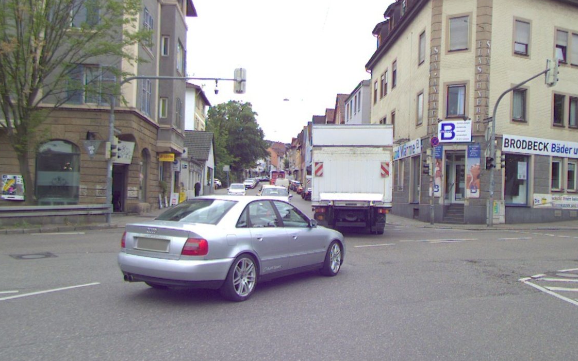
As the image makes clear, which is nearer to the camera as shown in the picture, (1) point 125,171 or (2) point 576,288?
(2) point 576,288

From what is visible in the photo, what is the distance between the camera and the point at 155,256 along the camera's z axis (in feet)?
19.2

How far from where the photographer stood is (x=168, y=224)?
6.09 metres

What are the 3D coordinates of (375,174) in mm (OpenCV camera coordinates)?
(2635, -171, 15535)

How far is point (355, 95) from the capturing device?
151ft

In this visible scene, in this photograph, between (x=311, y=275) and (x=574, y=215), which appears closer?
(x=311, y=275)

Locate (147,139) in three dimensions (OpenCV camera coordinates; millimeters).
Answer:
(-7325, -2030, 26383)

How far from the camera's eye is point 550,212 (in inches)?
1025

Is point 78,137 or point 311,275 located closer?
point 311,275

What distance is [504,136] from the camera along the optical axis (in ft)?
81.1

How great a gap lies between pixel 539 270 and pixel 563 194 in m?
19.5

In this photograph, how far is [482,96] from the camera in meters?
24.3

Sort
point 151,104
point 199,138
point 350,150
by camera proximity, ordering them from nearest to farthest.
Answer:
1. point 350,150
2. point 151,104
3. point 199,138

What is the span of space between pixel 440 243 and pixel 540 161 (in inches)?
600

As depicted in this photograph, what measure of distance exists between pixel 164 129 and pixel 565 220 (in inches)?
824

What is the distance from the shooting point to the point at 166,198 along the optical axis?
3185 cm

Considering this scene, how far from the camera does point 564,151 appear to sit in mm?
26458

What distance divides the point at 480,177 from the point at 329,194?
1170 centimetres

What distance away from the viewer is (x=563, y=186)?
26518 millimetres

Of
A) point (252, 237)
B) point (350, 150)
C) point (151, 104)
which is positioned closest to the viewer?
point (252, 237)

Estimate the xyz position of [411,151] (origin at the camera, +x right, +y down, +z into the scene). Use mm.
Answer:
(6784, -1532, 28013)

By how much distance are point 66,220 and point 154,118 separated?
12.0m

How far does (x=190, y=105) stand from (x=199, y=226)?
55.8 meters
